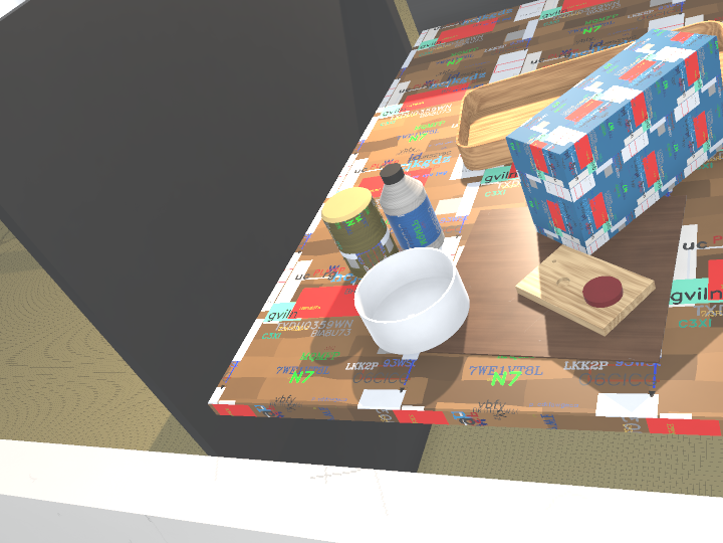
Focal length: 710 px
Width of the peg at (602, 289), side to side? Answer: 4.1 centimeters
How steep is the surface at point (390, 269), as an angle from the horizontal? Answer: 90°
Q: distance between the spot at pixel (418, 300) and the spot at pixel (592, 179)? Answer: 25.5 centimeters
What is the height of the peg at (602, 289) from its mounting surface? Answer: 0.8 centimeters
